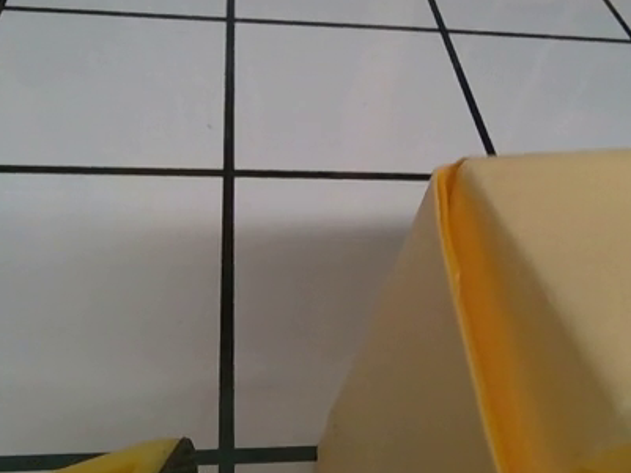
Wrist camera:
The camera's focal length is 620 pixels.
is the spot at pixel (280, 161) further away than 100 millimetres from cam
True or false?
True
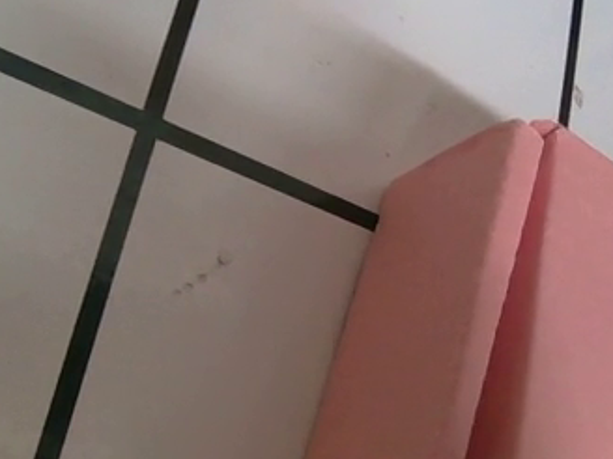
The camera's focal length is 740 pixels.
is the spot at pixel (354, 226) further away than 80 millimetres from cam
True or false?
True
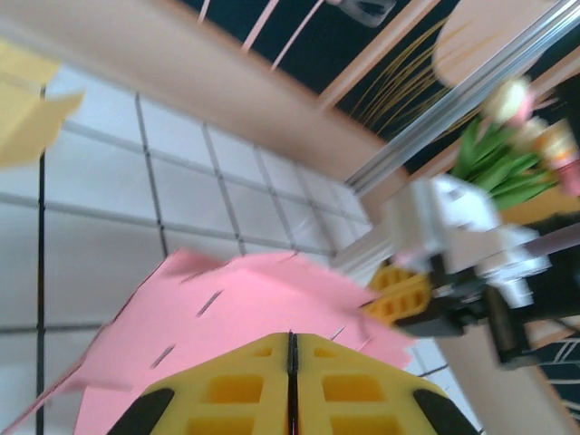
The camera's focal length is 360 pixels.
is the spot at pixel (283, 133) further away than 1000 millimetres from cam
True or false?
False
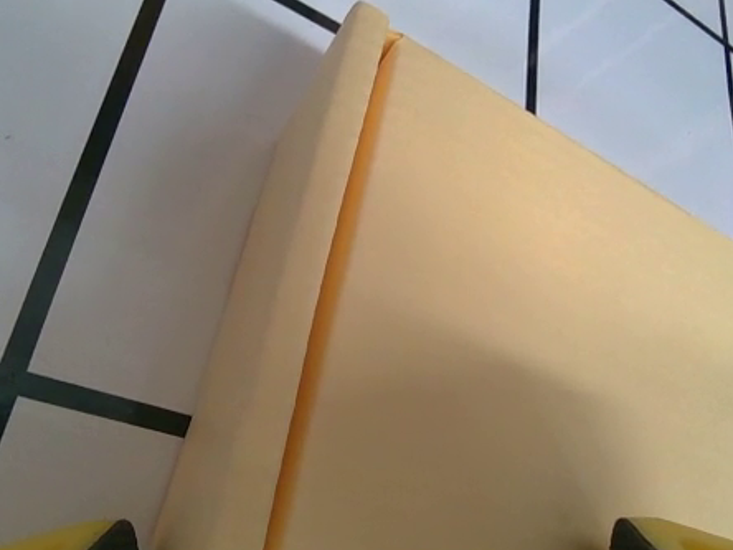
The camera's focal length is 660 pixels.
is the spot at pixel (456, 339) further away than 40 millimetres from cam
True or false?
True
